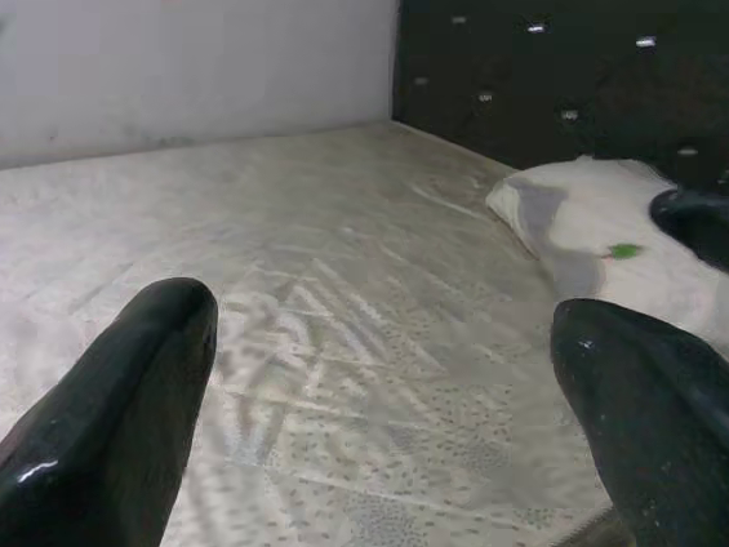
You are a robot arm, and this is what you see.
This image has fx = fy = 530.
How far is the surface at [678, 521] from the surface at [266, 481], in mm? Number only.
503
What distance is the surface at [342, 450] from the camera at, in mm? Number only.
559
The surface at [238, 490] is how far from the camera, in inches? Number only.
20.0
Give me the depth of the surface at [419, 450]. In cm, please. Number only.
56.6
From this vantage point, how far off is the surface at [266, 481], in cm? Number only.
51.9
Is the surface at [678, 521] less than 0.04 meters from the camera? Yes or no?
no
